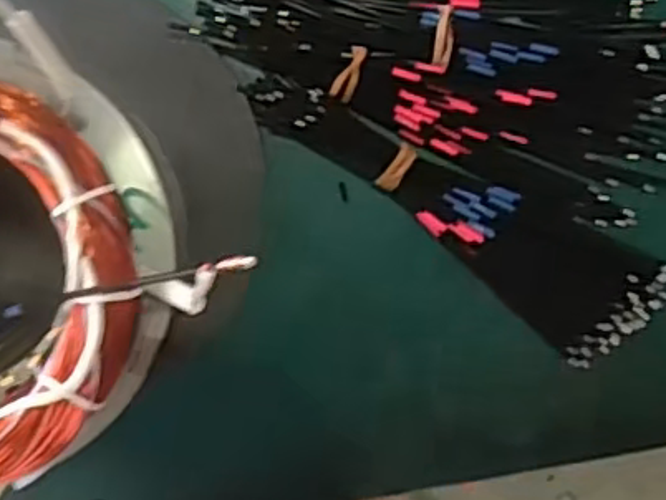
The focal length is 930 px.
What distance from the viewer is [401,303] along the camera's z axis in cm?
44.9

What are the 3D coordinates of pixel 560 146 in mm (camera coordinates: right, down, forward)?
(106, -49, 453)

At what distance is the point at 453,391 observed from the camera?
0.453 meters

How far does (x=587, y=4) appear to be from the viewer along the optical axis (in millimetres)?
443

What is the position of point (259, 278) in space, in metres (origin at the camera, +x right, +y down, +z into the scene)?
(-0.036, 0.014, 0.452)

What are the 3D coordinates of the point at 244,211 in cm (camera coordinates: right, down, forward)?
(-4.3, -1.9, 43.9)

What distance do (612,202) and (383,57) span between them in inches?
5.03

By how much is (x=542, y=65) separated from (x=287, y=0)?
0.122 meters

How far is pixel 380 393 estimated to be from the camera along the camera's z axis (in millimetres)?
457

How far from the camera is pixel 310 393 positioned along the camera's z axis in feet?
1.516

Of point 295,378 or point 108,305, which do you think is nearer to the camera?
point 108,305

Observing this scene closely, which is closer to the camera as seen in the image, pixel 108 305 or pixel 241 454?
pixel 108 305

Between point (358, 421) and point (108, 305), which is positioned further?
point (358, 421)

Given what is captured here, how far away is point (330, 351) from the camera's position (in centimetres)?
45.7

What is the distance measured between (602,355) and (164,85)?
0.242 metres

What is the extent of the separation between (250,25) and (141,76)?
0.055 meters

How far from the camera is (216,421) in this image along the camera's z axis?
1.524 feet

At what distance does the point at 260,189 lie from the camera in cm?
43.8

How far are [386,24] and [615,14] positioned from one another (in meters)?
0.105

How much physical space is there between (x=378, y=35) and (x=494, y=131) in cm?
7.2

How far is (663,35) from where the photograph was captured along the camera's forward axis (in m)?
0.441
